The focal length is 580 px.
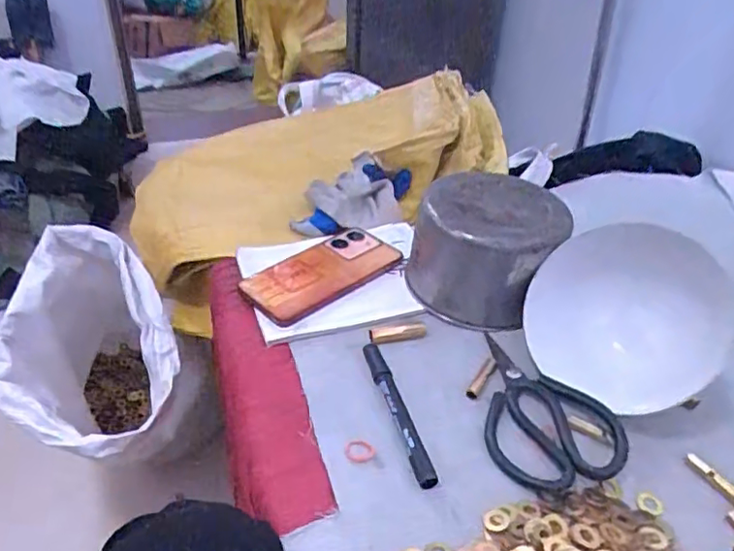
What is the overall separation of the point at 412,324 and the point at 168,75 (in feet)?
3.92

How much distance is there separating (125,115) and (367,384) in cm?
98.2

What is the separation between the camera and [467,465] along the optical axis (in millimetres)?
426

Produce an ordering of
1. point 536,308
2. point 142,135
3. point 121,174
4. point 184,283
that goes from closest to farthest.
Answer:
point 536,308 < point 184,283 < point 121,174 < point 142,135

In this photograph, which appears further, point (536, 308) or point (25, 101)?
point (25, 101)

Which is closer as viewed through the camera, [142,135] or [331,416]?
[331,416]

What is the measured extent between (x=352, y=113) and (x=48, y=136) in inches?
22.28

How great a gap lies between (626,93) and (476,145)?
538 millimetres

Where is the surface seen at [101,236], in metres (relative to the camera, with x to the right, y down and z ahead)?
(-0.329, -0.049, 0.696)

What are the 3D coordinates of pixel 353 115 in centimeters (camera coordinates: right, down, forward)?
(-2.0, -22.6, 82.5)

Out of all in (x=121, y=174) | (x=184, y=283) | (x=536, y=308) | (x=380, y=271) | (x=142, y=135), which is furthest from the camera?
(x=142, y=135)

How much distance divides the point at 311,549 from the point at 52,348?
480mm

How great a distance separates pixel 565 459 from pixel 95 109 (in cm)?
113.5

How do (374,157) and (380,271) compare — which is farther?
(374,157)

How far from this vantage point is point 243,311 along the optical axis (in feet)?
1.70

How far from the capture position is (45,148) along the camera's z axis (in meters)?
1.00

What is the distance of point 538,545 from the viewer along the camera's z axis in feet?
1.18

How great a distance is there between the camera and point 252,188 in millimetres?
817

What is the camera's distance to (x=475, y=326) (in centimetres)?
53.9

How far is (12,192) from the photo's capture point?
1.01 meters

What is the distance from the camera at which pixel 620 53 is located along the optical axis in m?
1.09

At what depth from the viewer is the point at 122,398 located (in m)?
0.95

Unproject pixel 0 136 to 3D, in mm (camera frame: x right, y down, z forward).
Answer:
(-619, -236, 937)
